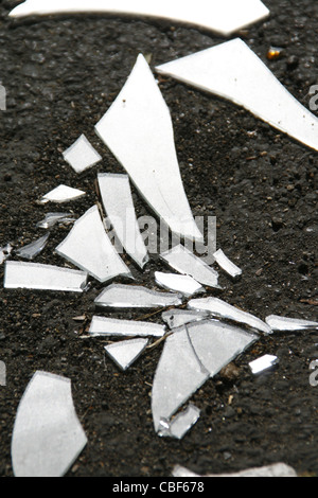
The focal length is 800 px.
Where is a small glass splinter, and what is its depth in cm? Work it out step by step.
Pixel: (135, 298)
Edges: (98, 297), (181, 300)
Span in the image = sqrt((181 - 98)^2 + (300 - 297)^2) = 83 px
Real span ≈ 6.1 cm
Depth = focal length * real span / span in the image = 800 * 6.1 / 83 = 58.8 cm
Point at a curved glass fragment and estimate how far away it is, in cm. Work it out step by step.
Pixel: (46, 428)
Edges: (41, 476), (52, 374)
Span in the image = sqrt((52 - 41)^2 + (476 - 374)^2) = 103 px
Real span ≈ 6.9 cm
Depth = focal length * real span / span in the image = 800 * 6.9 / 103 = 53.6 cm
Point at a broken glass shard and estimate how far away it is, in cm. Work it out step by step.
Pixel: (148, 147)
Edges: (138, 56), (182, 236)
Span in the image = sqrt((182 - 138)^2 + (236 - 56)^2) = 185 px
Real span ≈ 14.8 cm
Depth = focal length * real span / span in the image = 800 * 14.8 / 185 = 64.0 cm
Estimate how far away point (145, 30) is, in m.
0.683
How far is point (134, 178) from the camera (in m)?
0.623
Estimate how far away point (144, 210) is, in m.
0.615
